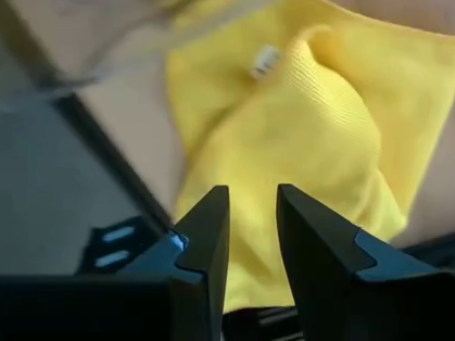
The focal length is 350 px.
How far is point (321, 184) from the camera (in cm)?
25.1
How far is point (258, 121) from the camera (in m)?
0.232
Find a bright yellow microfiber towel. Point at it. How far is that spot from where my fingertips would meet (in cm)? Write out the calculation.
Where the fingertips would meet: pixel (261, 205), depth ≈ 10.9 cm
Bright yellow microfiber towel: pixel (327, 127), depth ≈ 22.3 cm
Forward = object depth - fingertip depth = 22.3 - 10.9 = 11.4 cm
Right of the fingertips ≈ 5.3 cm
Down from the fingertips ≈ -2.9 cm
Total distance = √(forward² + right² + down²) = √(11.4² + 5.3² + (-2.9)²) = 12.9 cm
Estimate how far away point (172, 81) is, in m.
0.228
